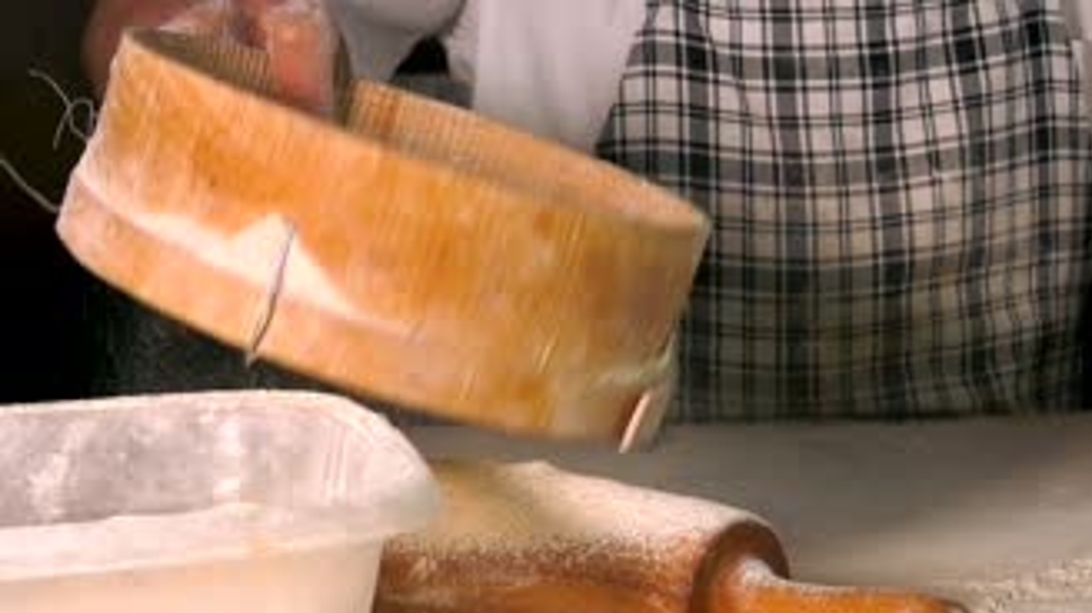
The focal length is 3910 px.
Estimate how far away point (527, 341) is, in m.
1.609
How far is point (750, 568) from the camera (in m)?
1.707
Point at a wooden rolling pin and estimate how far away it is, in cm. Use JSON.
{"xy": [627, 591], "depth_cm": 169.5}
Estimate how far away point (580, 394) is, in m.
1.632
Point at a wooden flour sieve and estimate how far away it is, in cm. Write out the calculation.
Location: (381, 244)
Edge pixels: (88, 151), (667, 331)
Size in the image = sqrt((667 - 88)^2 + (331 - 151)^2) = 606 px
True size: about 24.7 cm
Distance = focal length * true size / size in the image = 3910 * 24.7 / 606 = 159.4 cm
